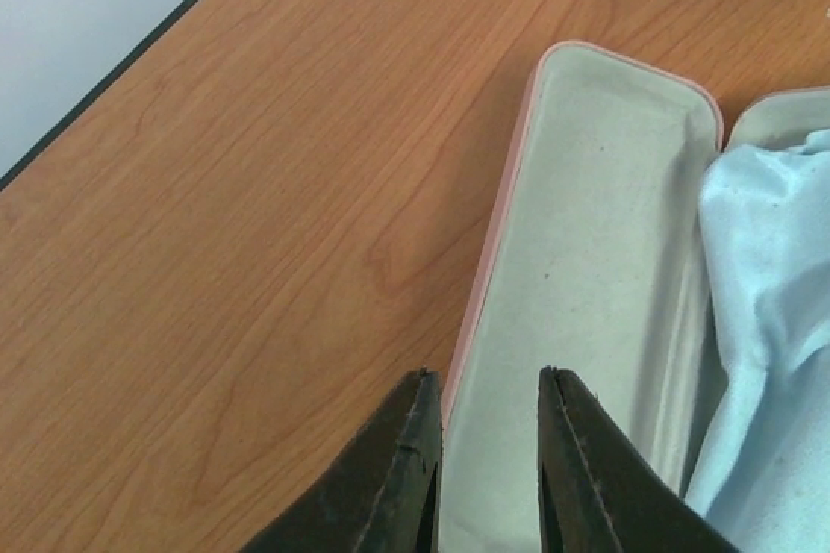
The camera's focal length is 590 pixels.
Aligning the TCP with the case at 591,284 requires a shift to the right.
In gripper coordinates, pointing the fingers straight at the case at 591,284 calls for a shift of 3 cm to the right and 4 cm down.
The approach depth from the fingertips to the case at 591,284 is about 9 cm.
